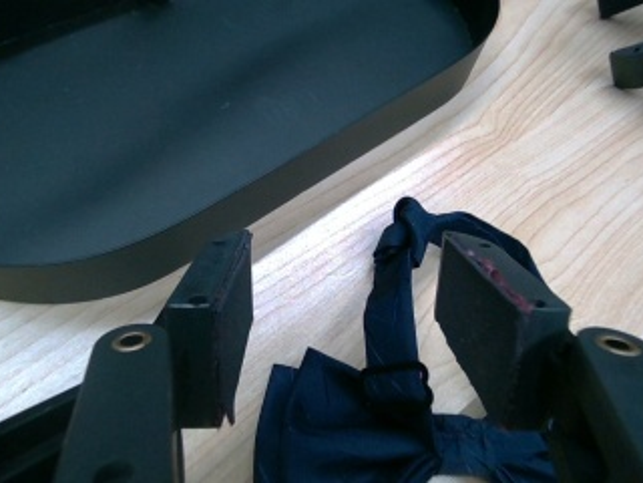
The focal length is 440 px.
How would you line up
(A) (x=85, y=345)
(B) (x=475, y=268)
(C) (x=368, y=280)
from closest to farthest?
(B) (x=475, y=268), (A) (x=85, y=345), (C) (x=368, y=280)

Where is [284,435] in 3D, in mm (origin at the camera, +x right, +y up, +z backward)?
(-11, -58, -130)

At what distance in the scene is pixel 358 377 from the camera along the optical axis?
0.140 meters

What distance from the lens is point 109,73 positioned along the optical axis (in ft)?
0.659

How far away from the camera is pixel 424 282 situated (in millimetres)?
170

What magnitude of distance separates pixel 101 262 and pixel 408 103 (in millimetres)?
136

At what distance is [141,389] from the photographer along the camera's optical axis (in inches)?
2.22

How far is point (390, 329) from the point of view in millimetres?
136

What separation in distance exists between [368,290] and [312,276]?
22 millimetres

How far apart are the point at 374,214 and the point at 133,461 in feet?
0.485

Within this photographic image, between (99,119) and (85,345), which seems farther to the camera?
(99,119)

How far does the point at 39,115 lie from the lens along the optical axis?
0.604 feet

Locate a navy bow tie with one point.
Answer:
[380,401]

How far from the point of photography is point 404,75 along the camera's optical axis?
225 mm

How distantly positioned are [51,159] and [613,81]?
28.2 centimetres

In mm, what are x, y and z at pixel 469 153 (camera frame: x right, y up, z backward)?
(69, 41, -206)

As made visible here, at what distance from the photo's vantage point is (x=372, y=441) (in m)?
0.128
